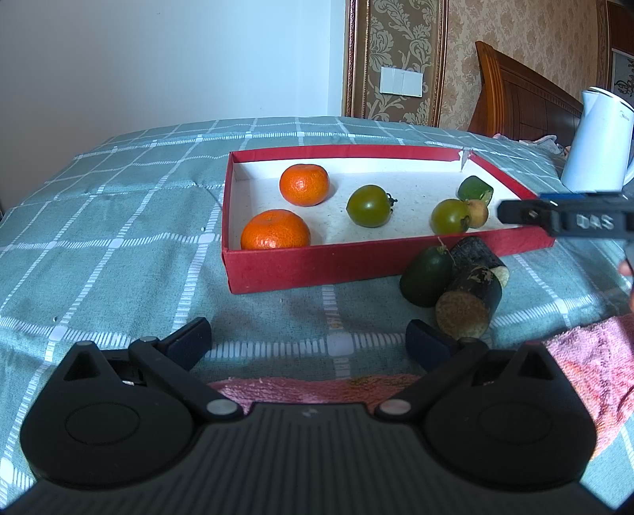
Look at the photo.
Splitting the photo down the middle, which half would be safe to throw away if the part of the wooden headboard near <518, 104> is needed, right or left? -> left
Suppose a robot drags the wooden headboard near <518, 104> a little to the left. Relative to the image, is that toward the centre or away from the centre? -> toward the centre
